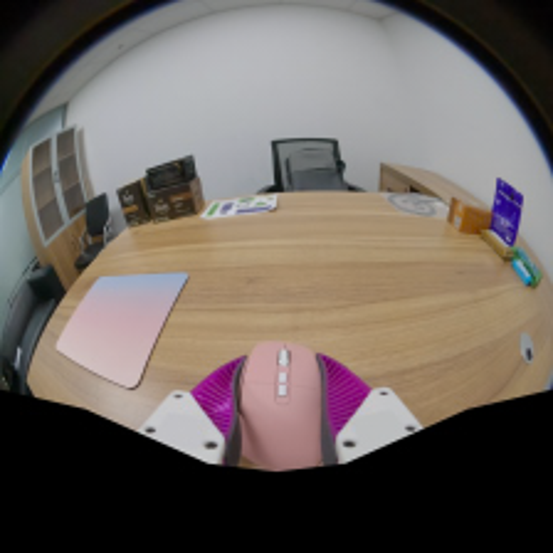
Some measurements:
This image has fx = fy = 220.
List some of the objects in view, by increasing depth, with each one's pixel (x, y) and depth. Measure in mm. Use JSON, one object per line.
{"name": "pink blue mouse pad", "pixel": [112, 334], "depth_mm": 234}
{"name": "black cardboard box", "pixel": [183, 169], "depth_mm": 485}
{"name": "black cardboard box", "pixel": [132, 198], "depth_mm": 527}
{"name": "black cardboard box", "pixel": [186, 198], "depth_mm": 530}
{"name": "colorful paper sheet", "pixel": [265, 203], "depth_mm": 556}
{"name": "black chair", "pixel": [309, 164], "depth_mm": 1091}

